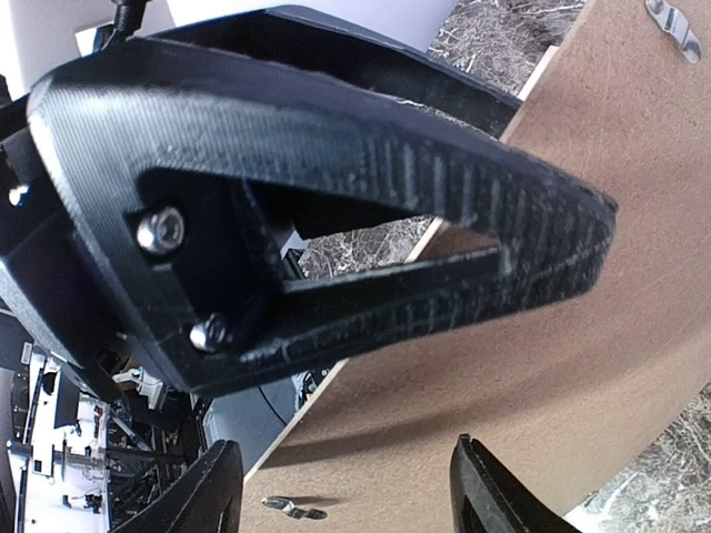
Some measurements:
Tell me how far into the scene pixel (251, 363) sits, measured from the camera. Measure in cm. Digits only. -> 6.4
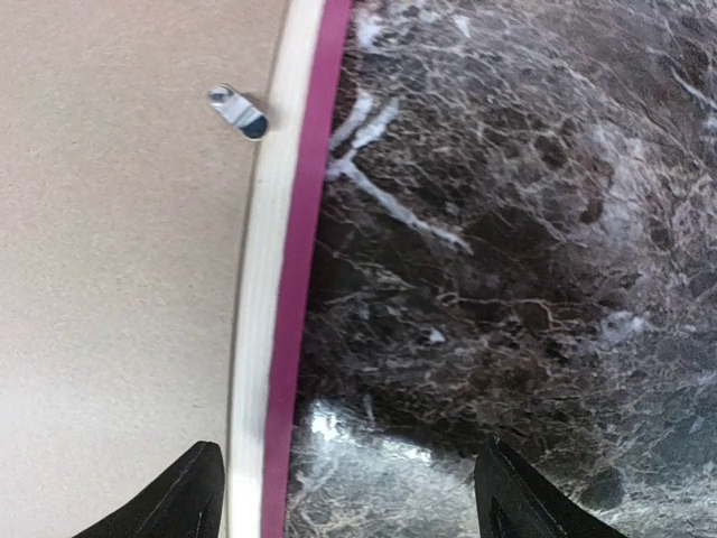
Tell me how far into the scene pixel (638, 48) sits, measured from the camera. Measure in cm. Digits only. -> 8.1
